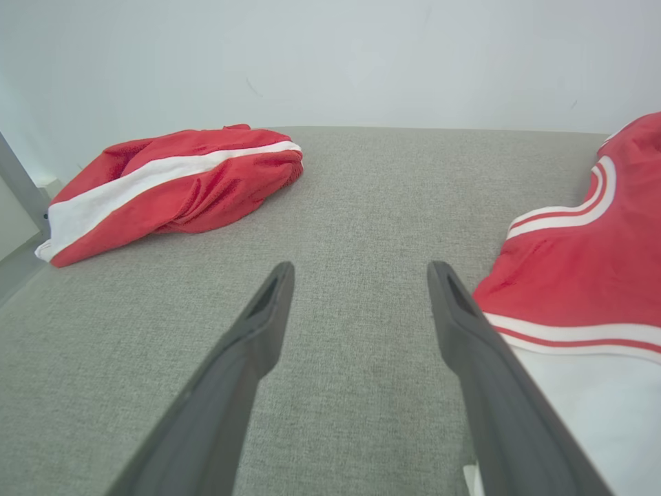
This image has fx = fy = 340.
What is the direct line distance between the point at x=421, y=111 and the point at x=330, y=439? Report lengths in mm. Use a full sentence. The 3D distance between the point at x=421, y=111 and the point at x=330, y=439 comes to 594 millimetres.
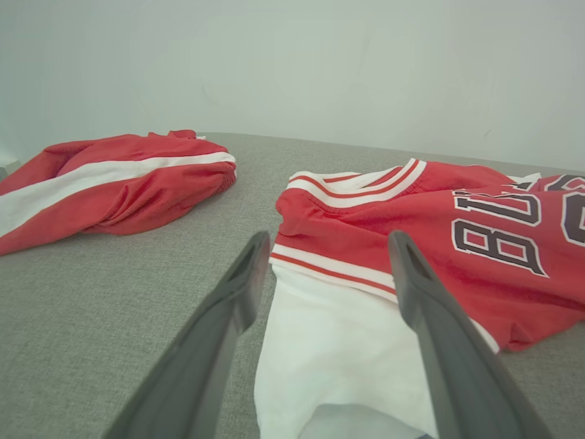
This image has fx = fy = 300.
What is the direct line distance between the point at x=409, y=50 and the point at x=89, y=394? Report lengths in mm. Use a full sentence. The 3D distance between the point at x=409, y=50 and the point at x=89, y=394 comes to 635 millimetres.
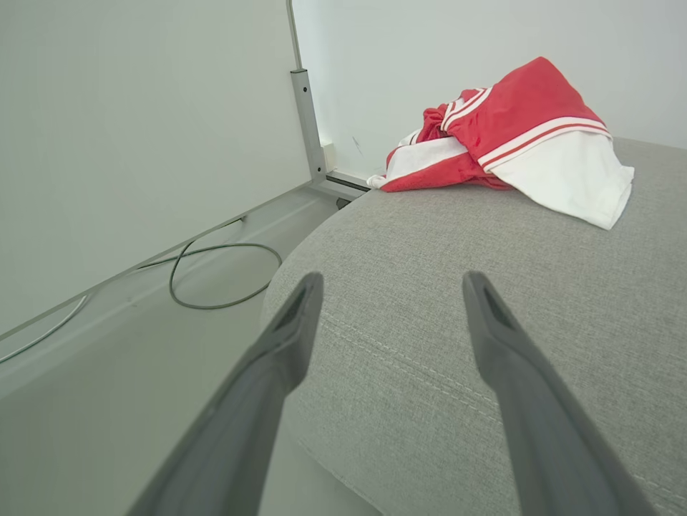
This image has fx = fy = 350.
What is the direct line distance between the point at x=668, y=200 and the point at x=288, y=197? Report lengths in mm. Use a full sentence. The 3D distance between the point at x=668, y=200 and the point at x=288, y=197 comes to 894 millimetres.
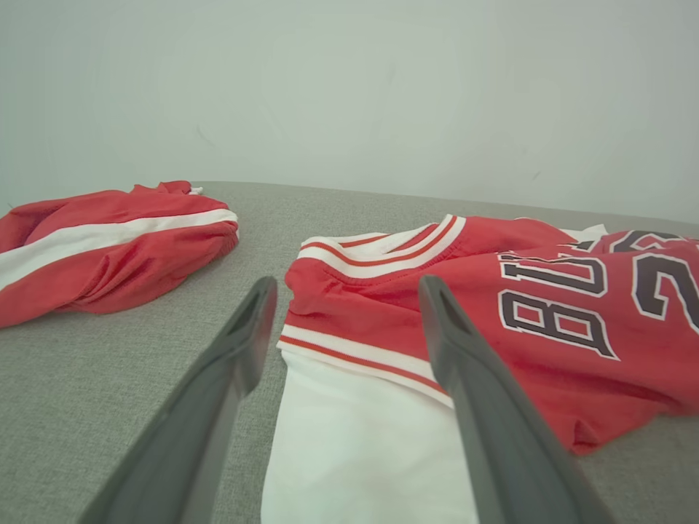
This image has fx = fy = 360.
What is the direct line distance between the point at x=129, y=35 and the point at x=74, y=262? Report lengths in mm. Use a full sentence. The 3D distance between the point at x=129, y=35 and the point at x=74, y=262 comes to 512 millimetres.
